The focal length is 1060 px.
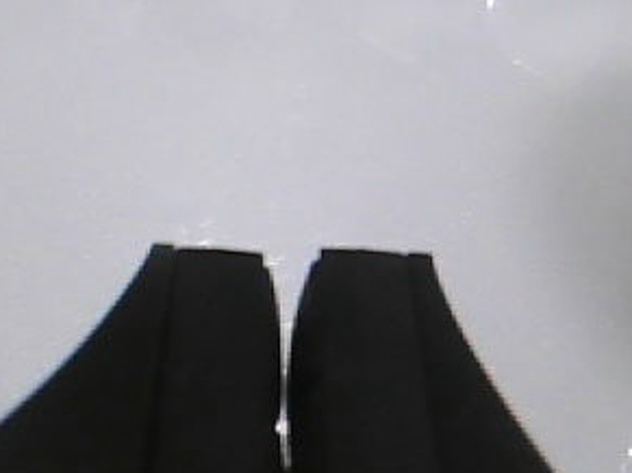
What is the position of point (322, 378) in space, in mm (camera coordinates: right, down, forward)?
(1, 12, 95)

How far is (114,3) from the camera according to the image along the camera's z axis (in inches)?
23.22

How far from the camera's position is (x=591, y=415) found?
1.409ft

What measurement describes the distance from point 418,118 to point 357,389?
0.449 meters

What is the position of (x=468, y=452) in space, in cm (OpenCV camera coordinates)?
(1.2, 1.7, 8.8)

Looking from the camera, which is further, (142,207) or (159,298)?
(142,207)

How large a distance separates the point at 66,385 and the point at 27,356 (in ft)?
1.203

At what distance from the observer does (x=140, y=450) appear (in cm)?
8.1

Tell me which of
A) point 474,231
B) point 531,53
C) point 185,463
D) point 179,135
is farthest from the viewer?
point 531,53

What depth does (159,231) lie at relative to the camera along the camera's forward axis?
483 mm

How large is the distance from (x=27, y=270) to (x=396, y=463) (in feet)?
1.328

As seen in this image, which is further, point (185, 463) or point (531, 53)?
point (531, 53)

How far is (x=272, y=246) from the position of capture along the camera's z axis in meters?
0.479

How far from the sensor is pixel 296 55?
564 mm

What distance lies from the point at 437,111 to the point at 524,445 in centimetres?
45.7

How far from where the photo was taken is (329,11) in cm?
58.9

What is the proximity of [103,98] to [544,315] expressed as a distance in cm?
24.2

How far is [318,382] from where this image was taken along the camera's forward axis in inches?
3.73

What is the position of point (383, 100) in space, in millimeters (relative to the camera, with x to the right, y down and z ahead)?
(35, -69, 542)

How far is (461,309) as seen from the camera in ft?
1.510

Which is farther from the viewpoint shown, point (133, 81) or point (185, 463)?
point (133, 81)

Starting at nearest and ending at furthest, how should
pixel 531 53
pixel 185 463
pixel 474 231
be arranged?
pixel 185 463
pixel 474 231
pixel 531 53

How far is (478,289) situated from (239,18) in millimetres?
216
